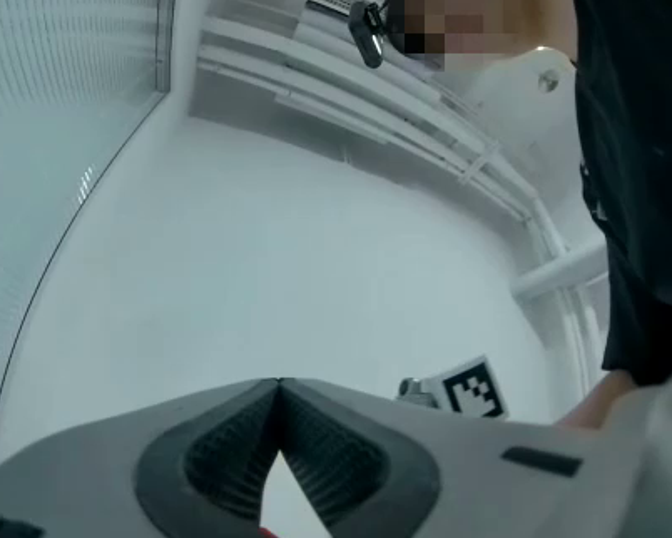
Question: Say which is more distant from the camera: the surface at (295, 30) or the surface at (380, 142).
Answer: The more distant is the surface at (380, 142).

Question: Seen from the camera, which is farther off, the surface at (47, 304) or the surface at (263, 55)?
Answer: The surface at (263, 55), it's more distant.

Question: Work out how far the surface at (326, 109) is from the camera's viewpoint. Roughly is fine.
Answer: Depth: 145 centimeters.

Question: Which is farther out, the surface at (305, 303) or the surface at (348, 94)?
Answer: It would be the surface at (348, 94).

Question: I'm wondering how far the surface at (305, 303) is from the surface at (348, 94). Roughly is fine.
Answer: Around 124 centimeters, point to point.

